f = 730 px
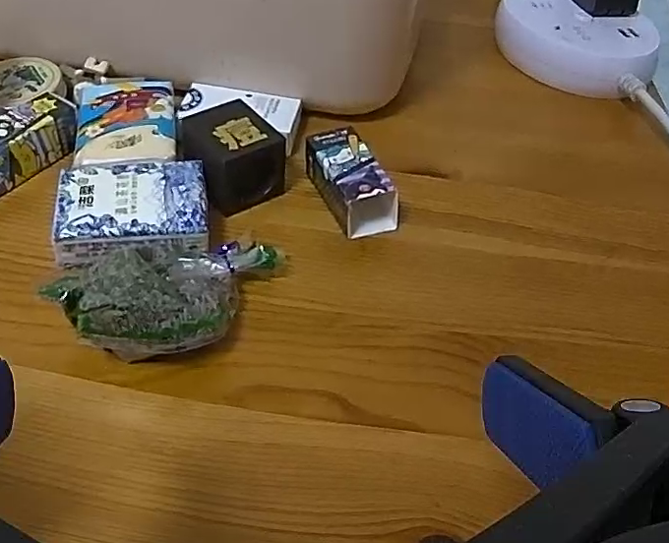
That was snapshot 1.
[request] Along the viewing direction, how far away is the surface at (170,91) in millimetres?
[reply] 360 mm.
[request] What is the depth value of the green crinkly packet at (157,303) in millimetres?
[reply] 254 mm.
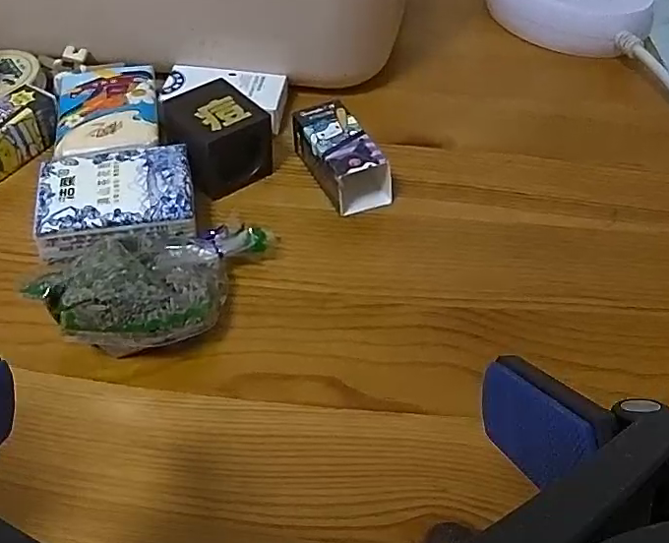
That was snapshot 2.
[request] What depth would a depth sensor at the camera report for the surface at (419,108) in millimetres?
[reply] 366 mm.
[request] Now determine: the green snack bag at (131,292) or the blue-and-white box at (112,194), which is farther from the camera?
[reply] The blue-and-white box.
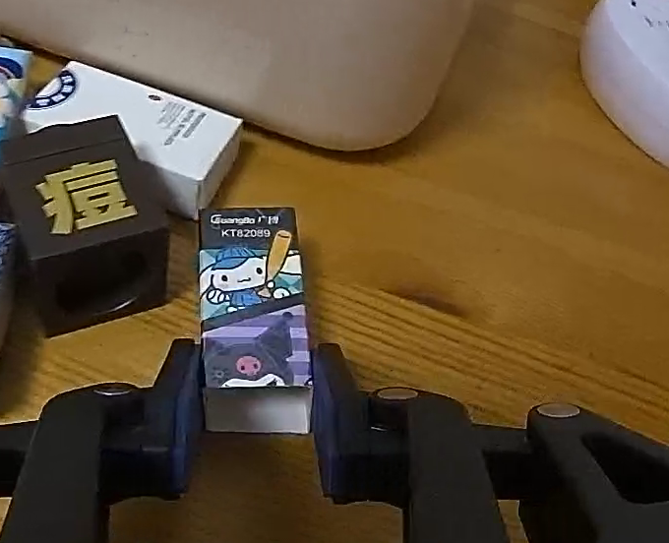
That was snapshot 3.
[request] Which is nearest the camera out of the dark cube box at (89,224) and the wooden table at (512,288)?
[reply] The dark cube box.
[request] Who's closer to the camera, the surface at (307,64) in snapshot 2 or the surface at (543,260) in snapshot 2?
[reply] The surface at (543,260) in snapshot 2.
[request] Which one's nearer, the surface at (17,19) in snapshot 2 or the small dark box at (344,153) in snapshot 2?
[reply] The small dark box at (344,153) in snapshot 2.
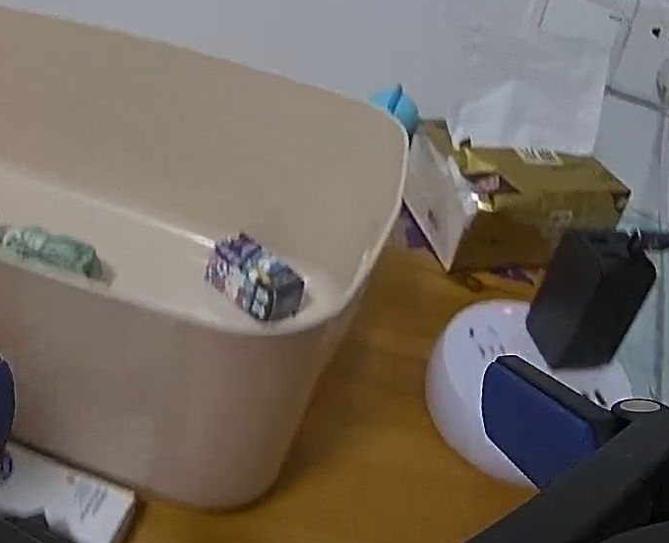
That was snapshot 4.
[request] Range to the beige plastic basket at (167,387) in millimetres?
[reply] 235 mm.
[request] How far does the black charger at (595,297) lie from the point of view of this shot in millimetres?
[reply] 343 mm.
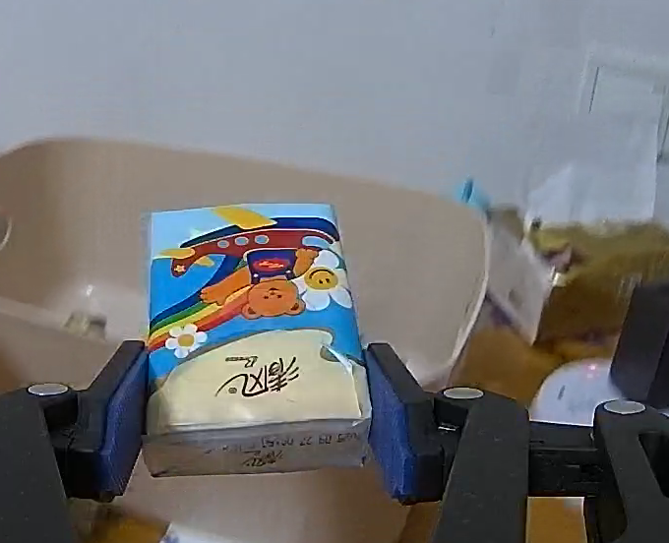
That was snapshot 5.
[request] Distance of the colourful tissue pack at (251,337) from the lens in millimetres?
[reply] 136 mm.
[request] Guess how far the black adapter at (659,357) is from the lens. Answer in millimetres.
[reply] 368 mm.
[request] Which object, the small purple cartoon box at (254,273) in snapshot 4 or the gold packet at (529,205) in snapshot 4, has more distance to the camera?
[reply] The gold packet.
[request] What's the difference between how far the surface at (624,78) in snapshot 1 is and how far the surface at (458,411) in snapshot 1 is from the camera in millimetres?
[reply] 150 mm.
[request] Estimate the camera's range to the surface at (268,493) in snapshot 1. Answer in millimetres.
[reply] 235 mm.
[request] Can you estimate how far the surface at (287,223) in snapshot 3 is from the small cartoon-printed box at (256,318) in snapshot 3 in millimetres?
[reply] 28 mm.
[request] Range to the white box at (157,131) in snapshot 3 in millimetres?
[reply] 199 mm.
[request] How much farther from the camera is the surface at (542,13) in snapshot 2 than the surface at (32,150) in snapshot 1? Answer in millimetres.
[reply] 73 mm.
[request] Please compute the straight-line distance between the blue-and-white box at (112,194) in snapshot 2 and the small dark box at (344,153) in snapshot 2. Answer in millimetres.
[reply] 96 mm.
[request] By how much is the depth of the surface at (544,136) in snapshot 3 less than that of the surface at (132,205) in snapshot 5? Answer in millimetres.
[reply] 211 mm.
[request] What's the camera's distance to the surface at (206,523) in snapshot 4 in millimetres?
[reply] 293 mm.
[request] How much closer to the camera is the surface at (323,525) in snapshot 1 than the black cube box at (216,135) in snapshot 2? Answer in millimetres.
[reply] 66 mm.
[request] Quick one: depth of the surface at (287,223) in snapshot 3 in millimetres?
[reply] 162 mm.
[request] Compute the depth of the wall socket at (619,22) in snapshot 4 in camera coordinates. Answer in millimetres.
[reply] 566 mm.
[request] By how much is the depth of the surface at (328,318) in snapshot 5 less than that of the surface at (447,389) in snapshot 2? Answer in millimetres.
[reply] 113 mm.
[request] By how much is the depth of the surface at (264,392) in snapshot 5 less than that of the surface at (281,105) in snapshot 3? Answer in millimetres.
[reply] 81 mm.
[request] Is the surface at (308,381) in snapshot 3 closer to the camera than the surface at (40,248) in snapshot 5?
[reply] Yes.
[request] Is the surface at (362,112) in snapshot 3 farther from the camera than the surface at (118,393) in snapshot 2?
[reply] No.
